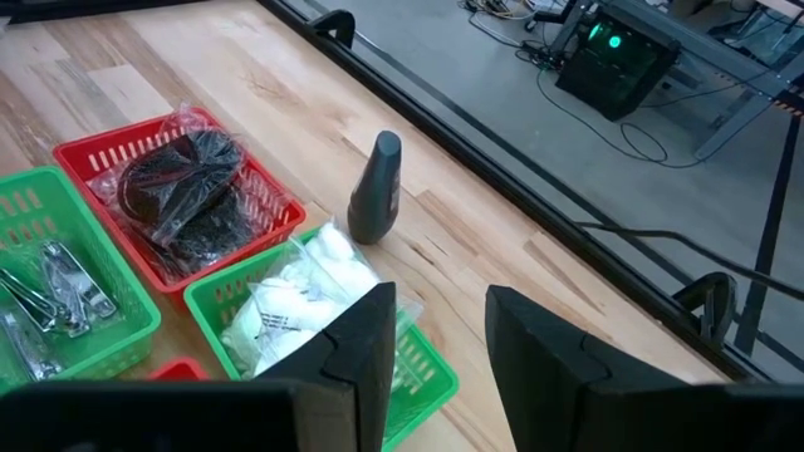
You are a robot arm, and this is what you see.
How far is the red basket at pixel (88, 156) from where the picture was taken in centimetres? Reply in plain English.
The photo places the red basket at pixel (88, 156) at a depth of 30.7 cm.
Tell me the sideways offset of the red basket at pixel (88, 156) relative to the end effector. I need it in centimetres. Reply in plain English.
The left-right offset of the red basket at pixel (88, 156) with respect to the end effector is 24.8 cm left.
